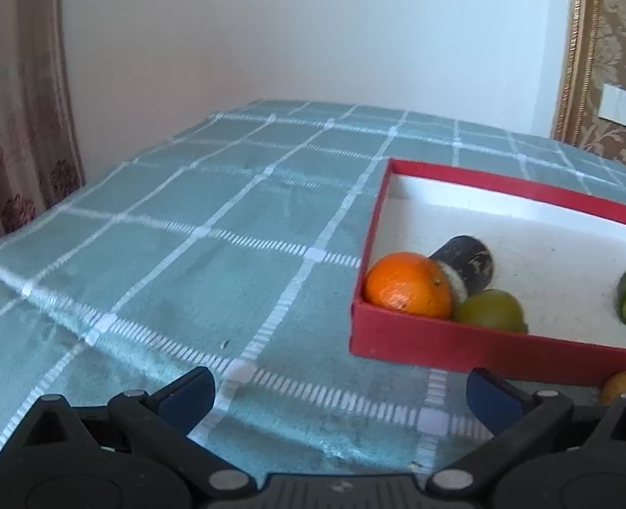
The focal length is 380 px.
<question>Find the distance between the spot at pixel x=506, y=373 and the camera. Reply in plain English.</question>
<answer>Estimated at 15.6 centimetres.</answer>
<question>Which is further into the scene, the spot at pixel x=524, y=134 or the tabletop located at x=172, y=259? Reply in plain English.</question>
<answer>The more distant is the spot at pixel x=524, y=134.</answer>
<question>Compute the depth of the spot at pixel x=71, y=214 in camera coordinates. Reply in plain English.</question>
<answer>It's 31.0 centimetres away.</answer>
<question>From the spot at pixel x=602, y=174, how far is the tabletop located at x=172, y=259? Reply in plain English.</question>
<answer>Straight line: 56.7 centimetres.</answer>
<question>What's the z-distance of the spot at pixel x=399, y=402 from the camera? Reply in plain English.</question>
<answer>15.4 centimetres or so.</answer>
